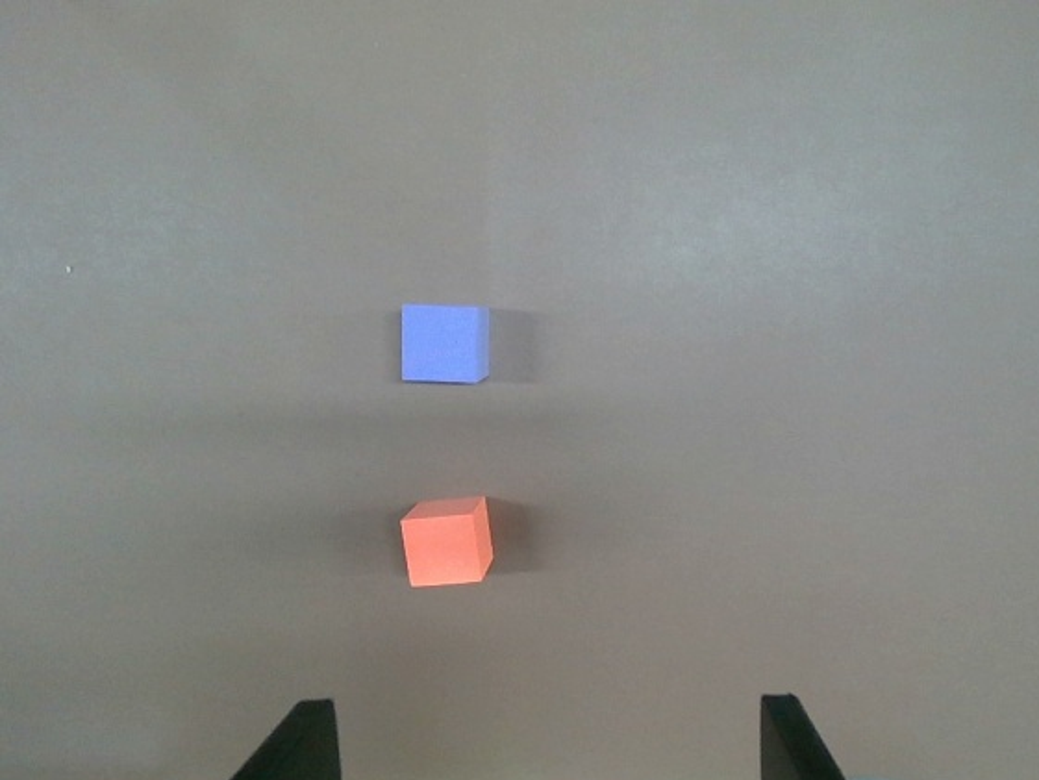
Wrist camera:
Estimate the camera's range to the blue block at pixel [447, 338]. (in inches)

It's roughly 22.4 in from the lens.

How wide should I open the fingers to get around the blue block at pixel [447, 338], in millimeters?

I'd estimate 68 mm.

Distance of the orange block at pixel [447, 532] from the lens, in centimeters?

60.1 cm from the camera.

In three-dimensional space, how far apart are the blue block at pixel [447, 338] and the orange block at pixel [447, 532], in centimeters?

I'd say 16.1 cm.

